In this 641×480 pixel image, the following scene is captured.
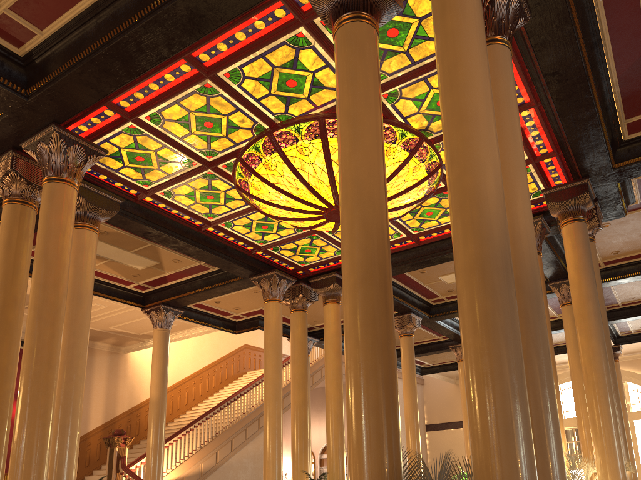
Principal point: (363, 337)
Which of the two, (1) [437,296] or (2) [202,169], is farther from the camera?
(1) [437,296]

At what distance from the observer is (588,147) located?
6982 millimetres

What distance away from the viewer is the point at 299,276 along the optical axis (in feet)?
37.7

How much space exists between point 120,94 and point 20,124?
3.78ft

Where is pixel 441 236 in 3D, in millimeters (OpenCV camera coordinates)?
(1398, -1841, 9978)

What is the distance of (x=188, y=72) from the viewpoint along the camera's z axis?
5731 millimetres

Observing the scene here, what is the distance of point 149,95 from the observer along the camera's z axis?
604cm

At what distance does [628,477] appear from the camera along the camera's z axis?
7.58 meters

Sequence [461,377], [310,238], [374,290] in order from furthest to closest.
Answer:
[461,377]
[310,238]
[374,290]

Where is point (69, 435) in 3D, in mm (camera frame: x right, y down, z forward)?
(-3510, 1190, 6525)

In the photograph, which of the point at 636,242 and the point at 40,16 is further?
the point at 636,242

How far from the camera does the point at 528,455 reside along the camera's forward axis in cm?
295

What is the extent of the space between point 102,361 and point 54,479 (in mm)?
10901

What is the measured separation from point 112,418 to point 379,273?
49.4 feet

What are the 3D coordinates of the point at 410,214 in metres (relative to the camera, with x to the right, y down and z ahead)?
(0.77, -2.05, 9.12)

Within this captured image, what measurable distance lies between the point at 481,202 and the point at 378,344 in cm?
108

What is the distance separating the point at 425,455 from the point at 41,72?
23.2 metres

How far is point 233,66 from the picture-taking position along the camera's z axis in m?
5.68

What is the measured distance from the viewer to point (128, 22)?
4.81 meters

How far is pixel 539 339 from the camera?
383 centimetres

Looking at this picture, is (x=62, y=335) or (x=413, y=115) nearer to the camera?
(x=62, y=335)

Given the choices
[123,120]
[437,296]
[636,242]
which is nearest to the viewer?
[123,120]

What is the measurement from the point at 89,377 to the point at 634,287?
15129mm
